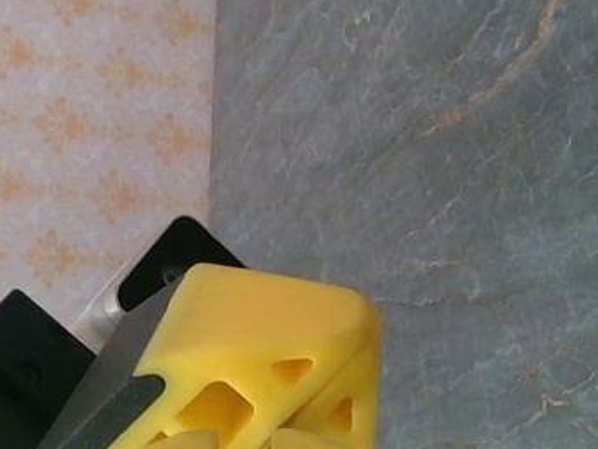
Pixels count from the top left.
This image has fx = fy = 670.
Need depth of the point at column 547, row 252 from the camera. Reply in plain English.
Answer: Measured from the camera, the point at column 547, row 252 is 32.7 centimetres away.
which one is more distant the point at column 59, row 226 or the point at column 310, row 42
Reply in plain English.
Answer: Between the point at column 59, row 226 and the point at column 310, row 42, the more distant from the lens is the point at column 59, row 226.
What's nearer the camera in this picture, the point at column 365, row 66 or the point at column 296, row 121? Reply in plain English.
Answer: The nearer to the camera, of the point at column 365, row 66 and the point at column 296, row 121, is the point at column 365, row 66.
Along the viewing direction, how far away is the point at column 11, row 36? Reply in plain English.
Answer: The camera is separated from the point at column 11, row 36 by 68.1 centimetres.
